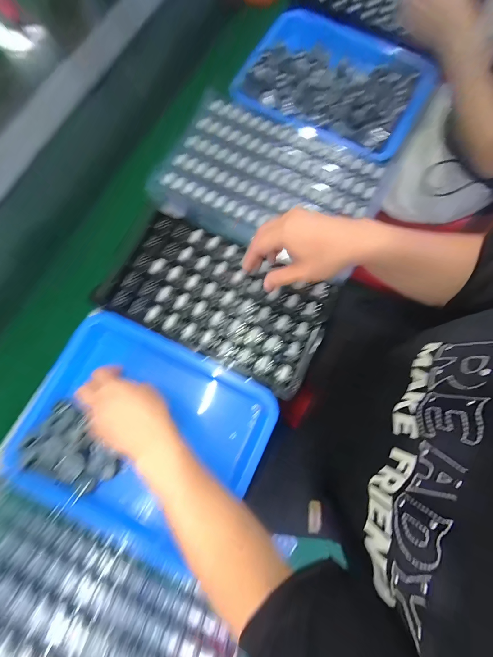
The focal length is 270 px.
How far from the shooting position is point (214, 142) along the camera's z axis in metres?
0.477

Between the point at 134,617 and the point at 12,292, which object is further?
the point at 12,292

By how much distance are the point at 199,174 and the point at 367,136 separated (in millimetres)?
317

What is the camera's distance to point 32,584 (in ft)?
0.902

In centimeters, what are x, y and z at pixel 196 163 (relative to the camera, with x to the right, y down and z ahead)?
(-8.7, -28.6, 47.1)

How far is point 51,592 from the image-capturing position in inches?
10.88

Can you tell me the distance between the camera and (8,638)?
8.93 inches

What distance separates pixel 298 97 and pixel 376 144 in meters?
0.165

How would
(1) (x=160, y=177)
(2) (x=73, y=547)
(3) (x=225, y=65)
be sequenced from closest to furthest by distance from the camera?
(2) (x=73, y=547) < (1) (x=160, y=177) < (3) (x=225, y=65)

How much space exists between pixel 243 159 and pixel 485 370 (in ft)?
1.514

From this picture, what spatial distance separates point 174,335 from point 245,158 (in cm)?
32.8

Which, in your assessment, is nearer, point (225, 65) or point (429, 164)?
point (429, 164)

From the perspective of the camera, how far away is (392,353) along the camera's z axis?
389mm

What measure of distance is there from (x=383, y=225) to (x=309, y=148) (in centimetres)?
25.2

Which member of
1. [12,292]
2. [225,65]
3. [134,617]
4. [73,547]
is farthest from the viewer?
[225,65]

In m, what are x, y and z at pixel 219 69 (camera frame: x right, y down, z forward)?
(-0.083, -0.804, 0.843)

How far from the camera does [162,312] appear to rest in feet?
1.445

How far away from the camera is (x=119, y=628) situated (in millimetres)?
272

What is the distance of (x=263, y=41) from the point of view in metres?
0.679

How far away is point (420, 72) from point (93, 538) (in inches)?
38.58

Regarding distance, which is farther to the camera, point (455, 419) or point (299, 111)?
point (299, 111)

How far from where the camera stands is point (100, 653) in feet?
0.810

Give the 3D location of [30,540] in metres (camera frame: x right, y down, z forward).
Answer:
(-0.253, 0.248, 0.319)
